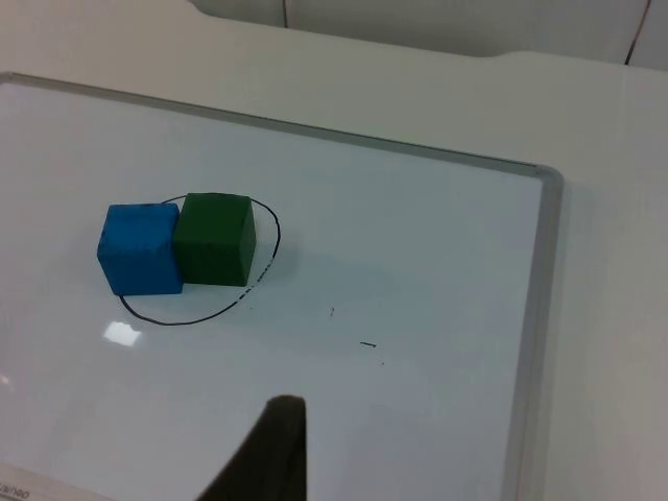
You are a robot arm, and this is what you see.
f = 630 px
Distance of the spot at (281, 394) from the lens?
Looks like 16.6 inches.

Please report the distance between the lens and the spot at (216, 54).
Approximately 27.9 inches.

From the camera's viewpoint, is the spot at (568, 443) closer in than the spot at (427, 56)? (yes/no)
yes

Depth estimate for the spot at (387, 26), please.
I'd say 30.0 inches.

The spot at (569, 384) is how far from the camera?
It's 16.8 inches away.

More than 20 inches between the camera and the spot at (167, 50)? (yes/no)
yes

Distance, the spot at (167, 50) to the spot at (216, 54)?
They're about 2.2 inches apart.

